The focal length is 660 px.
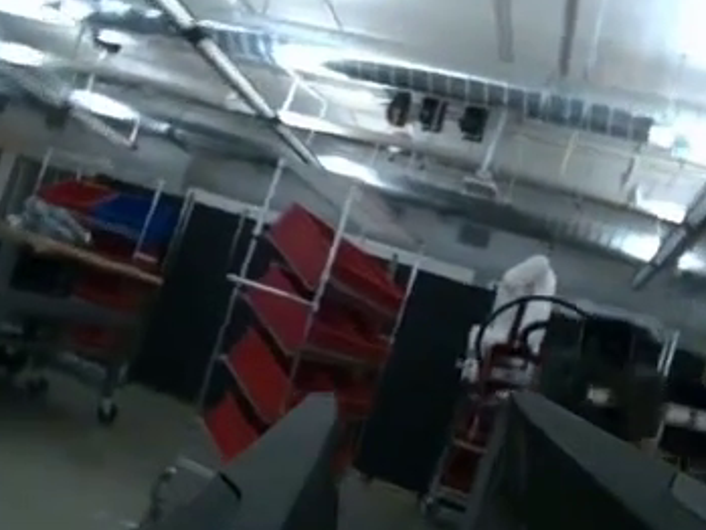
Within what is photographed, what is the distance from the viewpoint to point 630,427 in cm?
45.8

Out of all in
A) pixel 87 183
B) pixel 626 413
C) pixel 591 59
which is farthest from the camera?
pixel 87 183

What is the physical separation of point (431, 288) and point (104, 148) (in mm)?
3038

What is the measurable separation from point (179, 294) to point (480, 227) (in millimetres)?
2470

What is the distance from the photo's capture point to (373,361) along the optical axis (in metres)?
3.89

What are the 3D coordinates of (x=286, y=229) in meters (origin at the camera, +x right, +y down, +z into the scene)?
(-0.338, -0.175, 3.377)

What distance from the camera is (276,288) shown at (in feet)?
10.61

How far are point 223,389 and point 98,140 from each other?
315.7 cm

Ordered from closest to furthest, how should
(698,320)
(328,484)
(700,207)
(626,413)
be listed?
(328,484)
(626,413)
(700,207)
(698,320)

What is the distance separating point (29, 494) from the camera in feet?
8.56

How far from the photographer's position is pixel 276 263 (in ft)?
11.04

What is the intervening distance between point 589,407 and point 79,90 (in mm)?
5960

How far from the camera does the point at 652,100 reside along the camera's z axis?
376.5cm

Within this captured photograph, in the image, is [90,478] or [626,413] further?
[90,478]

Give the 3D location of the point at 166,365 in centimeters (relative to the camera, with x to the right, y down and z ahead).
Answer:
(-147.7, 80.2, 520.7)

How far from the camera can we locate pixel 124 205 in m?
5.34

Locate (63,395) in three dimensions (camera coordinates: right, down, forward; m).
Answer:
(-1.979, 0.897, 4.474)

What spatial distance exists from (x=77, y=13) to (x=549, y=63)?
302.3cm

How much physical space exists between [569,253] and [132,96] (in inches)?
150.24

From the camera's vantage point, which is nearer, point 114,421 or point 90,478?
point 90,478

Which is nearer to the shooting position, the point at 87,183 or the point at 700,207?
the point at 700,207

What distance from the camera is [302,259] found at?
3.27 meters

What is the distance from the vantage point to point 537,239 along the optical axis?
5111 mm
